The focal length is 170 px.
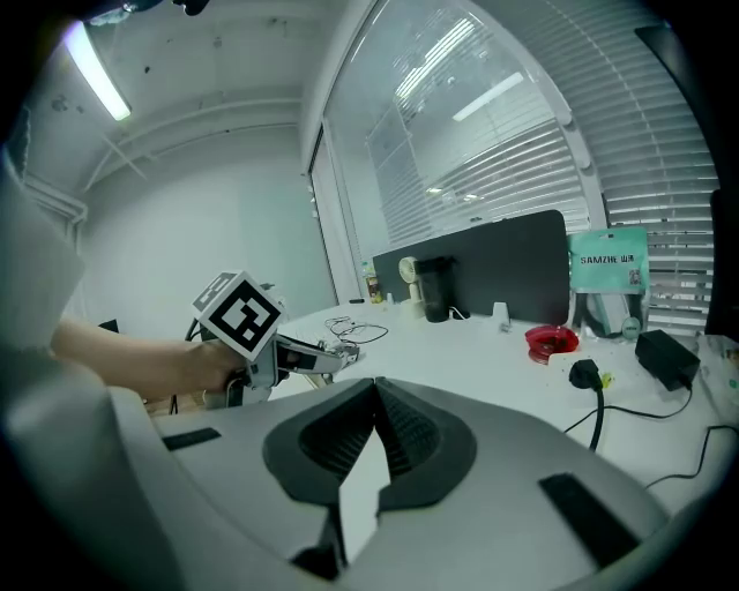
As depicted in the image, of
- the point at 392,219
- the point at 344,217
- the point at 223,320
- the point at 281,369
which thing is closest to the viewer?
the point at 223,320

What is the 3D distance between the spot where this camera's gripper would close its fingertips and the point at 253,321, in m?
0.117

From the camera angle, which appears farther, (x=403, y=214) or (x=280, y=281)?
(x=280, y=281)

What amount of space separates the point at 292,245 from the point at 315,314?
1.284 meters

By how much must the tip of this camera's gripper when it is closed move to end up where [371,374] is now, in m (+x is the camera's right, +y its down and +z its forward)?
(0.006, 0.104, 0.224)

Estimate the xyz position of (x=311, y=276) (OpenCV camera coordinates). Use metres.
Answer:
(-0.722, -0.229, 2.004)

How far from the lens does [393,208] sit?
781mm

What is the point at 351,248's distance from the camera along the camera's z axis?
1.236 m

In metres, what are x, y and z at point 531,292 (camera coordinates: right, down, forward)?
(0.348, -0.007, 0.302)

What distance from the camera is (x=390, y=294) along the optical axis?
0.844m

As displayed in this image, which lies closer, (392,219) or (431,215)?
(431,215)

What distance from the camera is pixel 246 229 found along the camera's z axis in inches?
66.01

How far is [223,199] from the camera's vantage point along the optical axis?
154.5 cm

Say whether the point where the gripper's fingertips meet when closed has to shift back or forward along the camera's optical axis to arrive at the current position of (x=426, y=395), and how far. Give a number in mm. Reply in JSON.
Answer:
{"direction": "back", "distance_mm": 26}

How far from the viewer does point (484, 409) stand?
0.203 feet

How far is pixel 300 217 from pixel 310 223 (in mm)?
132

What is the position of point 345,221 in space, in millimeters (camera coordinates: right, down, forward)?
(-190, -544, 1204)

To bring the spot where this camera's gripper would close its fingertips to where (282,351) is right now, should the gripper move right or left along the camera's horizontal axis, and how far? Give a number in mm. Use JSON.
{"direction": "left", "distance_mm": 94}

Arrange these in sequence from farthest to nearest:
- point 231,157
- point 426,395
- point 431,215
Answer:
point 231,157
point 431,215
point 426,395

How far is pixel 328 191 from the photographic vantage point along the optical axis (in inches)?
63.27

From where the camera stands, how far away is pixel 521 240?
0.295 meters

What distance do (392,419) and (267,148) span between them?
295.2 centimetres

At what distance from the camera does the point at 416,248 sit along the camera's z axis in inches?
24.22

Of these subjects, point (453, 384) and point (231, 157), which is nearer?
point (453, 384)

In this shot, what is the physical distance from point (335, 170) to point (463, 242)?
120.0 centimetres

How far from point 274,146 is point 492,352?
3002mm

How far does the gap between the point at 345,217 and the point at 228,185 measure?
1.776 meters
